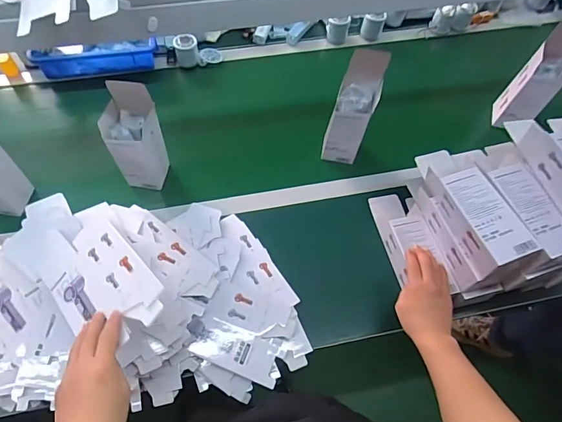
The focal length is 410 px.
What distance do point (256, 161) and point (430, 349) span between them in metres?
0.95

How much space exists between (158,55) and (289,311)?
0.67m

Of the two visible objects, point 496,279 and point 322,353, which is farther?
point 322,353

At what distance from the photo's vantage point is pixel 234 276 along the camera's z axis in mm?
747

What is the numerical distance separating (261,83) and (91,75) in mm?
501

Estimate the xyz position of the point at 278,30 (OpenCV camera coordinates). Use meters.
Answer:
(-0.007, -0.457, 1.043)

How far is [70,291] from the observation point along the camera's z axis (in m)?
0.58

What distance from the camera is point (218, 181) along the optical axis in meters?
1.43

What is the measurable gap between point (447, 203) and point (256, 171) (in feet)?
2.81

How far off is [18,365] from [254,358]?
1.238 feet

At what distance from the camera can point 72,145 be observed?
105.9 centimetres

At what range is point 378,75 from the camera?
764mm

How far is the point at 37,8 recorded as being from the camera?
0.40m

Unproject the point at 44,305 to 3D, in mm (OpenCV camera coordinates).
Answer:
(-387, 155, 642)

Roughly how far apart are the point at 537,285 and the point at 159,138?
0.74 meters

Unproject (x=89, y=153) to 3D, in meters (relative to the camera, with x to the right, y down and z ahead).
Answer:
(-0.526, -0.158, 1.094)

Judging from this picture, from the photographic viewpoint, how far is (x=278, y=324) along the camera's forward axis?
2.328 feet

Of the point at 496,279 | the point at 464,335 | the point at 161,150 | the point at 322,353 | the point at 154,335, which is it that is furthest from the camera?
the point at 464,335

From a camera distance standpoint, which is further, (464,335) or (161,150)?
(464,335)

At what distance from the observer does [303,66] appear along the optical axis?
1.19 meters

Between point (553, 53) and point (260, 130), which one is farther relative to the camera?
point (260, 130)

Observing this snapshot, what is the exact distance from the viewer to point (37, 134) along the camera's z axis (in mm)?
1010

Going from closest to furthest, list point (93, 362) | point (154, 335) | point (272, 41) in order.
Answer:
point (93, 362)
point (154, 335)
point (272, 41)
